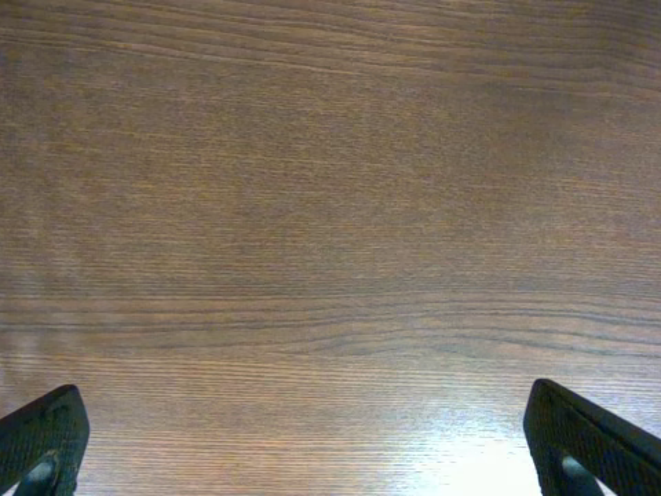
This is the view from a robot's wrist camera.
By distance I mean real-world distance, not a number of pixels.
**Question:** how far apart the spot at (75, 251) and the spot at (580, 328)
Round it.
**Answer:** 32 cm

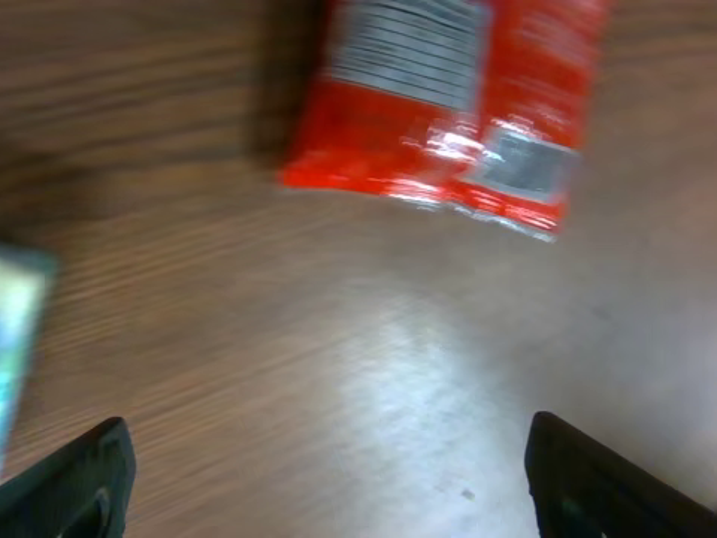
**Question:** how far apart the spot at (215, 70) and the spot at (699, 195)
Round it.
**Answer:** 26 cm

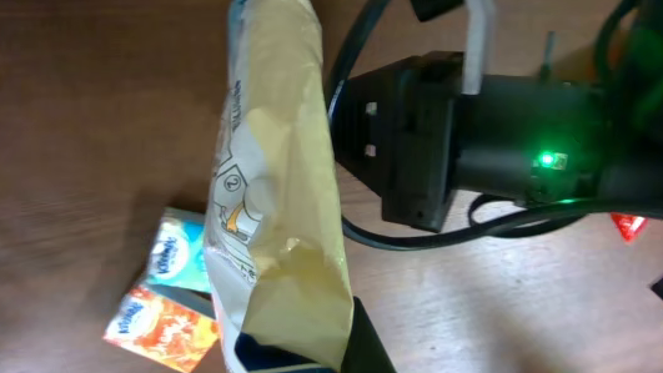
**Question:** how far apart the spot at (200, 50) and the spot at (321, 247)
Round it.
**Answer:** 24 cm

